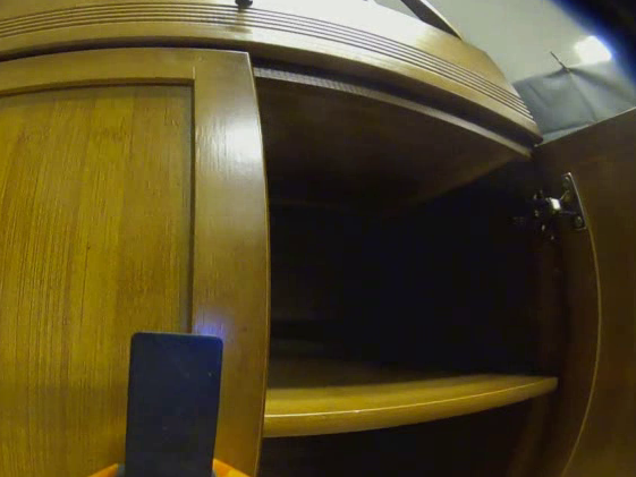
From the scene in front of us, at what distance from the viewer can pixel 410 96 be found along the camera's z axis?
0.785ft

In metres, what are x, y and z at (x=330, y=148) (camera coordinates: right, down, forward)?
(0.016, -0.086, 0.309)

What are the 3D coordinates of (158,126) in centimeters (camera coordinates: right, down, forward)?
(-6.8, -6.2, 15.1)

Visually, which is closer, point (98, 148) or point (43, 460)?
point (43, 460)

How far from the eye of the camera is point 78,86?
142 millimetres

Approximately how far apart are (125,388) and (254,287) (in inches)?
2.78

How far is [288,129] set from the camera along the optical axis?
270 millimetres

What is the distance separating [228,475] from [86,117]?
0.19 metres

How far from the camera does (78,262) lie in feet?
0.40

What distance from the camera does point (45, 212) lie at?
121mm

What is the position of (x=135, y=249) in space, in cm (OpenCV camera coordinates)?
(-7.2, 0.4, 13.2)

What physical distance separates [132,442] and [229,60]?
0.21m

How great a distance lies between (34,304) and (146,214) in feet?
0.21

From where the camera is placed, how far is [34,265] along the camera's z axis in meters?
0.11

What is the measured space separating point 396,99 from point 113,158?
0.613ft

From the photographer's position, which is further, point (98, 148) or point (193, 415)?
point (98, 148)

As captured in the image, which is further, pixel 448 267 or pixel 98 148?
pixel 448 267

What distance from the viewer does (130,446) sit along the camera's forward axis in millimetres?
82

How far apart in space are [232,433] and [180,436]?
4.1cm

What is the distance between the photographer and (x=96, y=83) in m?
0.15

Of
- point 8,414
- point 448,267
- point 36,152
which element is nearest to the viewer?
point 8,414

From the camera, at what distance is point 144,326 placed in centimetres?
12.5

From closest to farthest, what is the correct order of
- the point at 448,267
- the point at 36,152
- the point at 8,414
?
the point at 8,414
the point at 36,152
the point at 448,267
